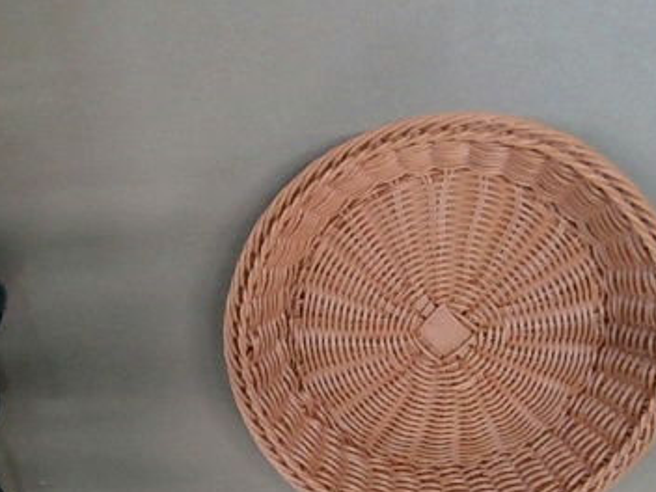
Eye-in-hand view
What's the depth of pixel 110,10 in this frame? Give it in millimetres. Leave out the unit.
490
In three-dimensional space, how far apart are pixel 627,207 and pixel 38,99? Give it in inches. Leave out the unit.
15.5
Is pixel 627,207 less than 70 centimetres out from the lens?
Yes.
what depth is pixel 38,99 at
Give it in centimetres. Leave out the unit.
50.3
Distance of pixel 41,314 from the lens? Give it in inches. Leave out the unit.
21.1
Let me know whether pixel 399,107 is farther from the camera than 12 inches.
Yes.
